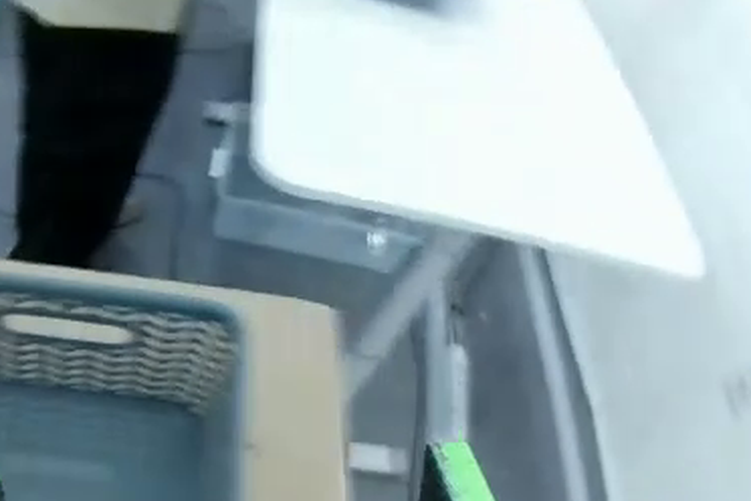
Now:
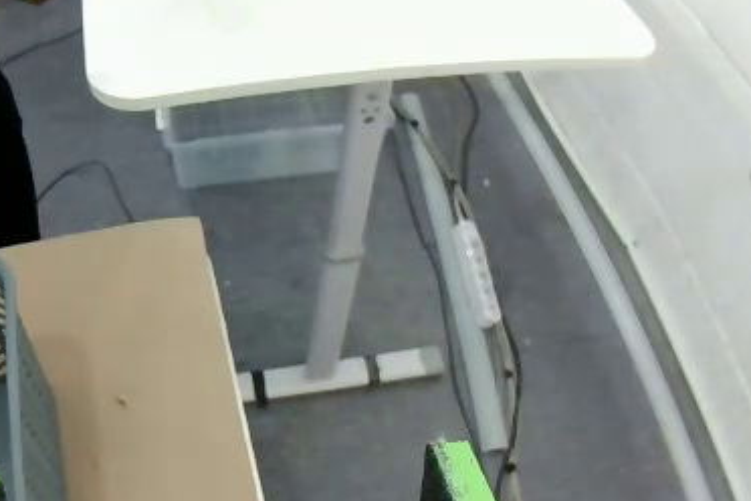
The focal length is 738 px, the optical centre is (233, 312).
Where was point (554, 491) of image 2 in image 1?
out of view
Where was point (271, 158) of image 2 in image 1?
[303, 233]
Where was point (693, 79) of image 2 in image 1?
[701, 286]
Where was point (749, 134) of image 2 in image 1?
[736, 348]
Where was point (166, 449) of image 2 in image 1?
[280, 495]
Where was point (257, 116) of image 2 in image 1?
hidden
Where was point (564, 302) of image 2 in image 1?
[523, 442]
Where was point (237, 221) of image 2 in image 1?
[256, 280]
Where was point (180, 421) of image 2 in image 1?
[295, 475]
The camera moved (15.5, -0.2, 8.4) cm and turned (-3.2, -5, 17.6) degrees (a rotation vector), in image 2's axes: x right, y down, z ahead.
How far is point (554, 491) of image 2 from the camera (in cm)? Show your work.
Same point in image 1: out of view, so can't triangulate
Depth by eye ≈ 129.1 cm
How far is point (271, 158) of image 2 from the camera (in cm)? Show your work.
Same point in image 1: (303, 233)
Lens distortion: small
With the camera's turn undone = (303, 233) rotated by (3.2, 5, -17.6) degrees = (334, 163)
Parallax in x = 334 - 271 = 63 px
Pixels from centre = 334 - 233 = 101 px
Depth = (focal length * move right - pixels from centre * move ahead) / parallax = (738 * 15.5 - 101 * 8.4) / 63 = (11439 - 848.4) / 63 = 10590.6 / 63 = 168.1 cm
